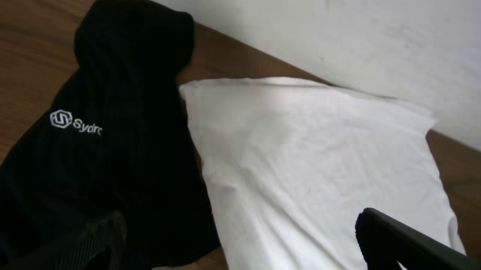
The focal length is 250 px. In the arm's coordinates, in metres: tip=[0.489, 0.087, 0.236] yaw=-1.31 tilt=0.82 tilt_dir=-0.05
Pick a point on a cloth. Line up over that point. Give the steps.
Cloth: at (313, 148)
Spot straight below the gripper: (183, 215)
Error right in the image ≈ 0.202 m
Error up in the image ≈ 0.105 m
Image right, in the arm's axes = (cos(yaw), sin(yaw)) = (cos(-1.31), sin(-1.31)) = (0.258, -0.966)
Image up, in the arm's axes = (-sin(yaw), cos(yaw)) = (0.966, 0.258)
Move = error right · image right + error up · image up = 0.202 · (0.258, -0.966) + 0.105 · (0.966, 0.258) = (0.154, -0.168) m
Target = tip + move = (0.489, 0.087) + (0.154, -0.168) = (0.643, -0.081) m
Length of the move = √(0.154² + (-0.168)²) = 0.228 m
Lined up to begin with (within 0.02 m)? 0.228 ≥ 0.02, so no
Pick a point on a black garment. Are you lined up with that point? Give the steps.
Black garment: at (101, 160)
Spot straight below the gripper: (183, 215)
Error right in the image ≈ -0.100 m
Error up in the image ≈ 0.062 m
Image right, in the arm's axes = (cos(yaw), sin(yaw)) = (cos(-1.31), sin(-1.31)) = (0.258, -0.966)
Image up, in the arm's axes = (-sin(yaw), cos(yaw)) = (0.966, 0.258)
Move = error right · image right + error up · image up = -0.100 · (0.258, -0.966) + 0.062 · (0.966, 0.258) = (0.034, 0.113) m
Target = tip + move = (0.489, 0.087) + (0.034, 0.113) = (0.523, 0.200) m
Length of the move = √(0.034² + 0.113²) = 0.118 m
Lined up (within 0.02 m)? 0.118 ≥ 0.02, so no
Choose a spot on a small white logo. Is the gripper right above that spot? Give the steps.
Small white logo: at (61, 116)
Spot straight below the gripper: (183, 215)
Error right in the image ≈ -0.153 m
Error up in the image ≈ 0.112 m
Image right, in the arm's axes = (cos(yaw), sin(yaw)) = (cos(-1.31), sin(-1.31)) = (0.258, -0.966)
Image up, in the arm's axes = (-sin(yaw), cos(yaw)) = (0.966, 0.258)
Move = error right · image right + error up · image up = -0.153 · (0.258, -0.966) + 0.112 · (0.966, 0.258) = (0.069, 0.177) m
Target = tip + move = (0.489, 0.087) + (0.069, 0.177) = (0.558, 0.264) m
Length of the move = √(0.069² + 0.177²) = 0.190 m
Lined up (within 0.02 m)? 0.190 ≥ 0.02, so no
